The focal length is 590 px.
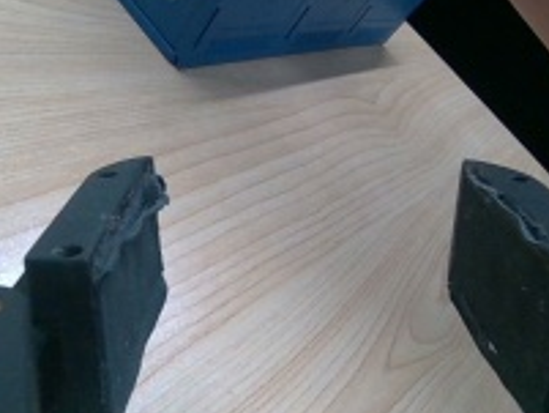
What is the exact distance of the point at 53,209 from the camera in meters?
0.21

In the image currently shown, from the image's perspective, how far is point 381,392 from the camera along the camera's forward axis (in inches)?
9.62

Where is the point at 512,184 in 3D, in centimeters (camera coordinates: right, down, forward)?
(3.9, -0.4, 9.8)

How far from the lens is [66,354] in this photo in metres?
0.08

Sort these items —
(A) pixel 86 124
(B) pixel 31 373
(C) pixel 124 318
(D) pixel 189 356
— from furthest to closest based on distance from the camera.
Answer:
1. (A) pixel 86 124
2. (D) pixel 189 356
3. (C) pixel 124 318
4. (B) pixel 31 373

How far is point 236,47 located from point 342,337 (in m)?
0.17

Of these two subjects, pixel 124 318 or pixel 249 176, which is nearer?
pixel 124 318

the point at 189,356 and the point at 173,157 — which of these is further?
the point at 173,157

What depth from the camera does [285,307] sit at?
24.4 centimetres

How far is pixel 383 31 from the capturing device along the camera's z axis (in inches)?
18.50

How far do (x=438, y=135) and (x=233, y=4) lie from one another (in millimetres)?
215

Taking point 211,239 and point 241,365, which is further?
point 211,239

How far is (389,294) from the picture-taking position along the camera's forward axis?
11.40 inches

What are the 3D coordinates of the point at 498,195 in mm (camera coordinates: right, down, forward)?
(36, -2, 95)

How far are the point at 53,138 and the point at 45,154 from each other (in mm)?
10

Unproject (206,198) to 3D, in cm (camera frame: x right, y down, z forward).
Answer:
(-3.0, -0.3, 25.8)

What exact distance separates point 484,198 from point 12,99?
0.19 m

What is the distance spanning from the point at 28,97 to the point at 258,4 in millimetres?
127

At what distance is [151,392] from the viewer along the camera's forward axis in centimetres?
18.7

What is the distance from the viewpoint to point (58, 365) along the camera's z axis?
0.263 feet

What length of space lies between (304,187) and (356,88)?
5.33 inches

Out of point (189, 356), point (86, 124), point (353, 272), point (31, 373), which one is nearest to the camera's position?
point (31, 373)

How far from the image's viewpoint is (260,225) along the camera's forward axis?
267 mm
